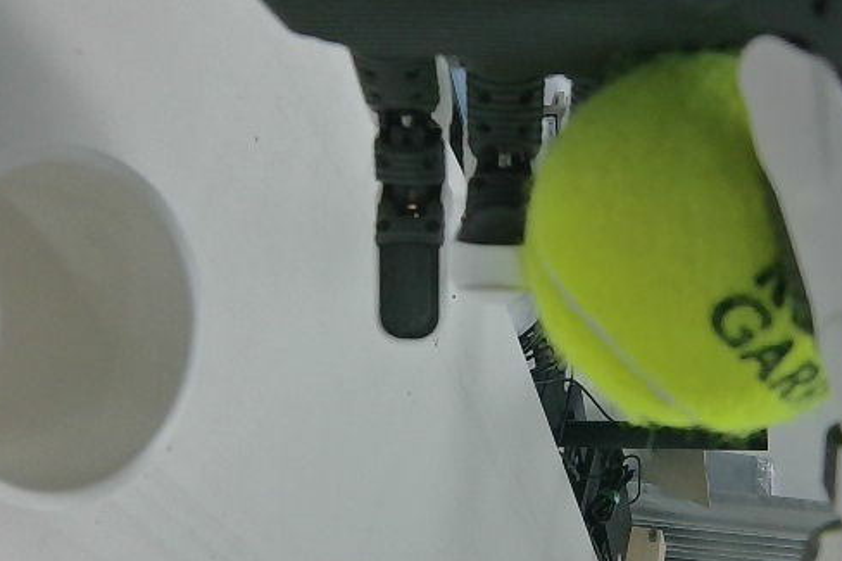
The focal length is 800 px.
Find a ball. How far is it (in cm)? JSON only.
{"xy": [665, 277], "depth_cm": 10.4}
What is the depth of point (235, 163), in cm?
42.1
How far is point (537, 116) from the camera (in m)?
0.17
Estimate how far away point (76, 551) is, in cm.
33.4
